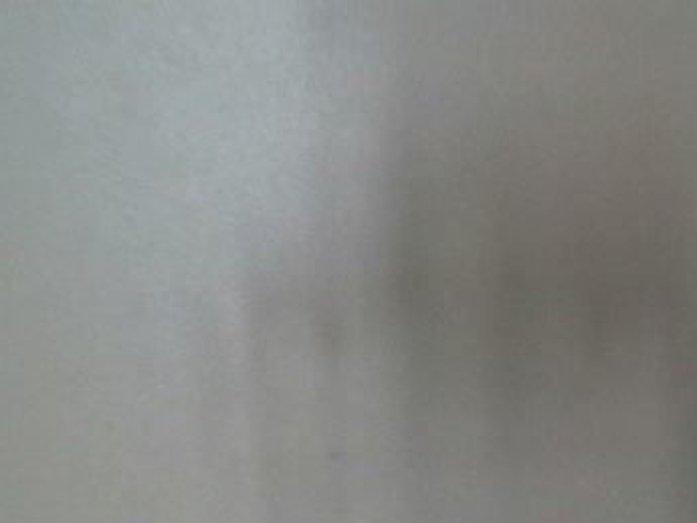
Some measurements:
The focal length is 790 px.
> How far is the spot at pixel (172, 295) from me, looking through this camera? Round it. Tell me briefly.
From the viewpoint of this photo, the spot at pixel (172, 295) is 0.29 metres away.
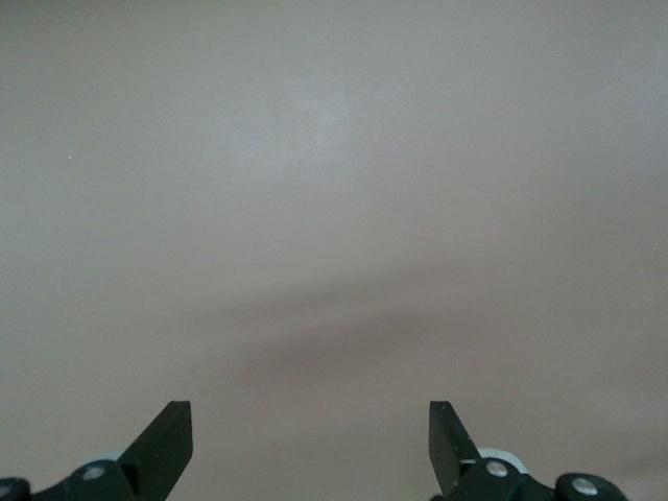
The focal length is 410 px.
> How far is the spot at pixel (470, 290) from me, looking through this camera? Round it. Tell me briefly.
From the viewpoint of this photo, the spot at pixel (470, 290) is 0.59 metres away.
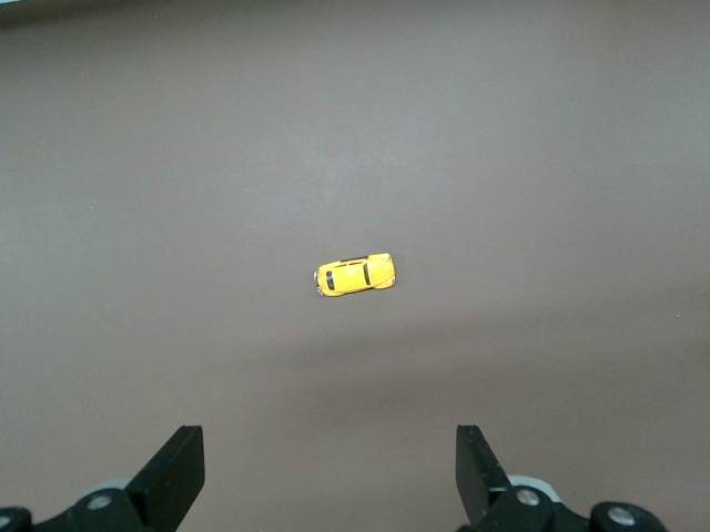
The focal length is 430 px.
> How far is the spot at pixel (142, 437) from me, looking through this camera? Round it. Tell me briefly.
From the viewpoint of this photo, the spot at pixel (142, 437) is 0.63 metres away.
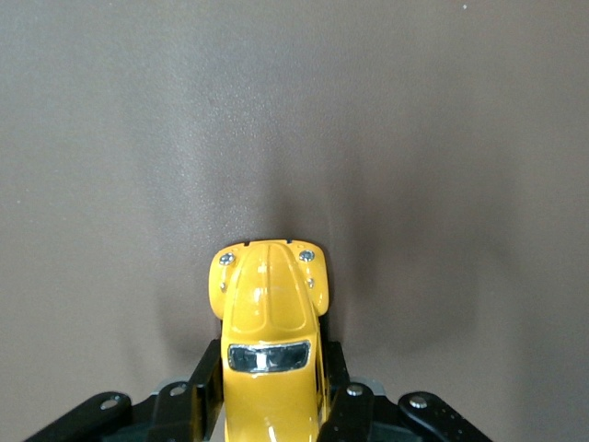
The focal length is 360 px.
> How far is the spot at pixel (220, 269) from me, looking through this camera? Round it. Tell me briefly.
From the viewpoint of this photo, the spot at pixel (220, 269) is 0.13 metres away.
